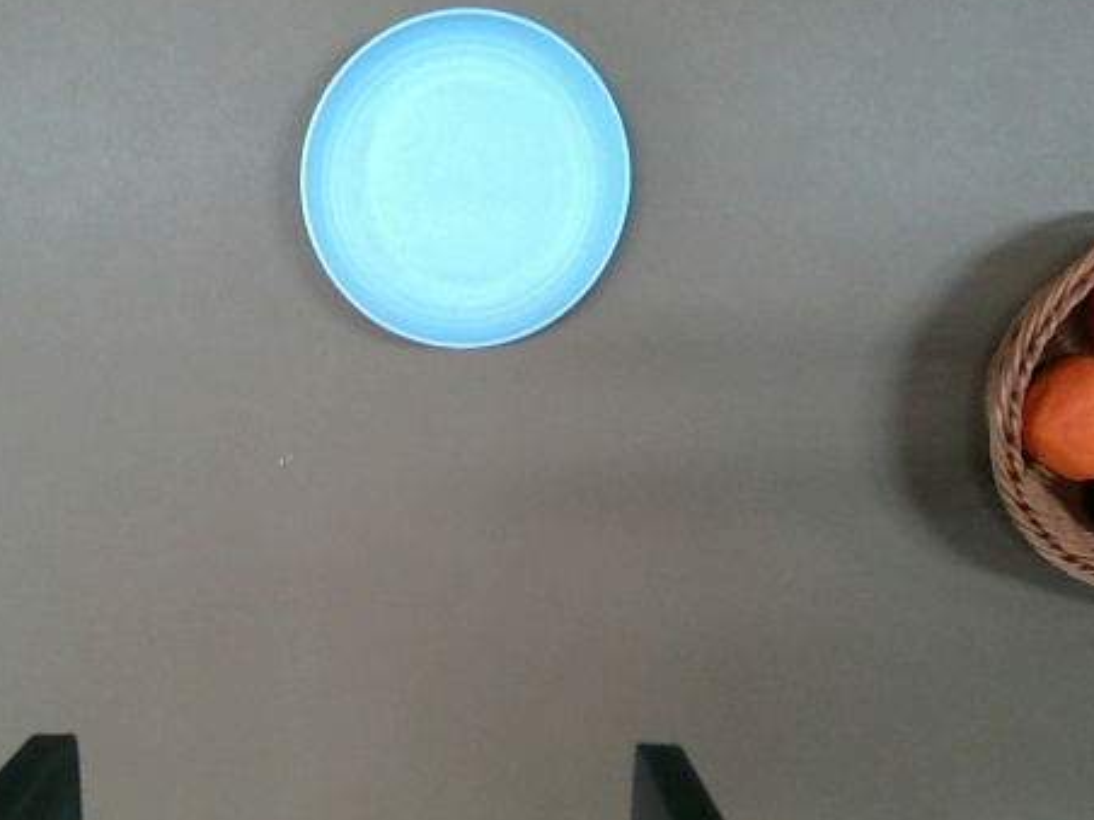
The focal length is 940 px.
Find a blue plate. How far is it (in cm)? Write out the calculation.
Location: (465, 177)
Opposite edges: (449, 346), (482, 11)
Apparent span = √((482 − 449)² + (346 − 11)²) = 337 px
Physical span ≈ 19.7 cm
Depth = focal length × physical span / apparent span = 940 × 19.7 / 337 = 54.9 cm
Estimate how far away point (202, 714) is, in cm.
66.8
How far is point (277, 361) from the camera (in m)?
0.612
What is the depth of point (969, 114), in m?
0.580
